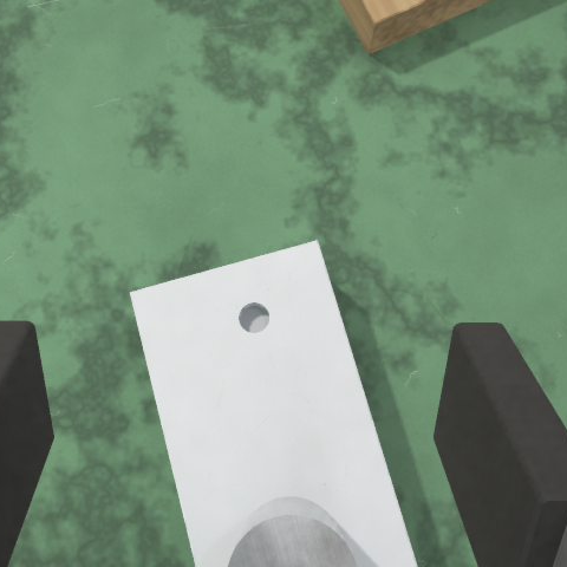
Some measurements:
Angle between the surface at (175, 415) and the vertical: 90°
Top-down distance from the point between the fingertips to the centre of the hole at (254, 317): 2.5 cm
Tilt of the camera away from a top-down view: 12°
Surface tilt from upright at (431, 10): 0°
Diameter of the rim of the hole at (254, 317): 0.9 cm
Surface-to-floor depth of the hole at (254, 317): 0.6 cm
